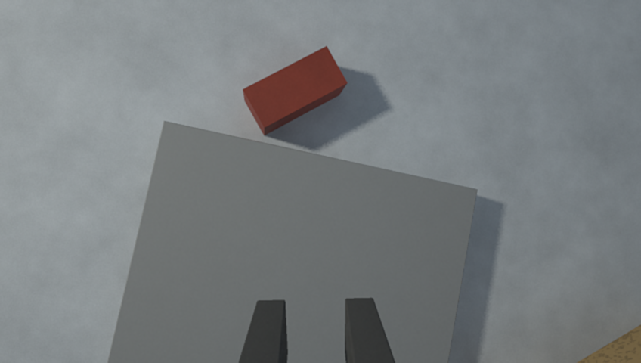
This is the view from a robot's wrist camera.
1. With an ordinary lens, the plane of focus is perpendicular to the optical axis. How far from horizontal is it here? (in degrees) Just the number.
8
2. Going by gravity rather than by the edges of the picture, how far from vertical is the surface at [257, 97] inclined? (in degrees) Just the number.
90
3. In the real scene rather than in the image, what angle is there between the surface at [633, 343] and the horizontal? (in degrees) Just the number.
90
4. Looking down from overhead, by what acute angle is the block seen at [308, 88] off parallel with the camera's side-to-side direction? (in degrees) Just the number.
30
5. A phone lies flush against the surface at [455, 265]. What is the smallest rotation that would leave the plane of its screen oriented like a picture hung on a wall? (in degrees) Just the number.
90
